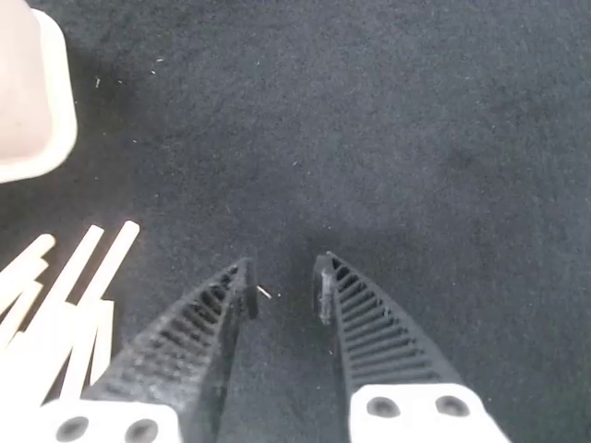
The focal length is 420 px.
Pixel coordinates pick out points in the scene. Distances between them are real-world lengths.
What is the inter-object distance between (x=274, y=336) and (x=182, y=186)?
0.216ft

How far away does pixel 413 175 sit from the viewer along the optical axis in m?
0.163

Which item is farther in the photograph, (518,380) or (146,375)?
(518,380)

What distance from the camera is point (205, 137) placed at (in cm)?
16.4

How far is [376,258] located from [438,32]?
0.100 metres

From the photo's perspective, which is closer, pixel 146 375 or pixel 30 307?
pixel 146 375

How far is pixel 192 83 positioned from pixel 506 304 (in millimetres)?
148

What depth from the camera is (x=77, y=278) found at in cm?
15.0

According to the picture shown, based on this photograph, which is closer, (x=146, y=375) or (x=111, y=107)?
(x=146, y=375)

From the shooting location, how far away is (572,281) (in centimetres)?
15.6

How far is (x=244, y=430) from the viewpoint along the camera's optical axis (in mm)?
142

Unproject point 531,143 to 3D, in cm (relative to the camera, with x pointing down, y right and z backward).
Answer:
(-3.1, 9.0, -16.7)

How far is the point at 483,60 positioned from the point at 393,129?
5.0 centimetres

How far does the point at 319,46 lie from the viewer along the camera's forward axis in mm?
173

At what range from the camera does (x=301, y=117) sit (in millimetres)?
166

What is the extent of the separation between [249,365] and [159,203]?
2.69 inches

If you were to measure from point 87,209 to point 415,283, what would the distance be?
4.92 inches

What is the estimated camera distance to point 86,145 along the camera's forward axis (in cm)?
16.1

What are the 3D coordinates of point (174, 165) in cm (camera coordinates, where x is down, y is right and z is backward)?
(-2.2, -5.0, -16.1)

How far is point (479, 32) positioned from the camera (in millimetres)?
177

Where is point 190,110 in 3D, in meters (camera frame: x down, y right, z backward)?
(-0.044, -0.046, -0.166)
